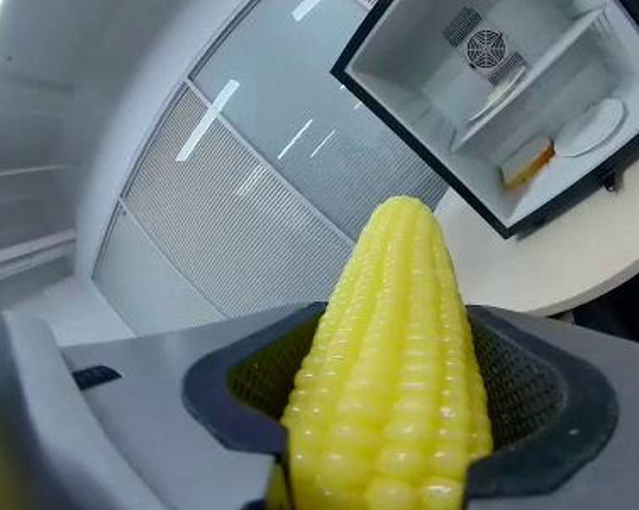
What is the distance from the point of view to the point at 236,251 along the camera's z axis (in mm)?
1842

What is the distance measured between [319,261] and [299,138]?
0.781 meters

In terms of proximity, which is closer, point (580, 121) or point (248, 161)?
point (580, 121)

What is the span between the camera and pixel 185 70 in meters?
1.451

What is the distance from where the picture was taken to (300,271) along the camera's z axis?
1.766 meters

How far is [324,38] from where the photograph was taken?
1.171m

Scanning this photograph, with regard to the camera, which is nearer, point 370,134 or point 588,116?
point 588,116

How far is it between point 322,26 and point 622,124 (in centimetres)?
158.3

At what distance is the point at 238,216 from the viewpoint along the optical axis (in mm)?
1737

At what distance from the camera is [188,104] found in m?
1.552

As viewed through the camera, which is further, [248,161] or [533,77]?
[248,161]

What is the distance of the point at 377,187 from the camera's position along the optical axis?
142.1cm

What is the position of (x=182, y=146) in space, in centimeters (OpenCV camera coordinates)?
(-99.5, -69.0, 167.9)

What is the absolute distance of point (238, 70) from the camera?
1.378m

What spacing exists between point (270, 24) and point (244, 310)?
6.447 feet

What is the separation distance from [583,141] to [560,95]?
15.5 cm

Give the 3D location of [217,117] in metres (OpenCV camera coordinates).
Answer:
(-0.704, -0.836, 1.526)

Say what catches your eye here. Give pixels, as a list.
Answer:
- yellow corn cob (388,383)
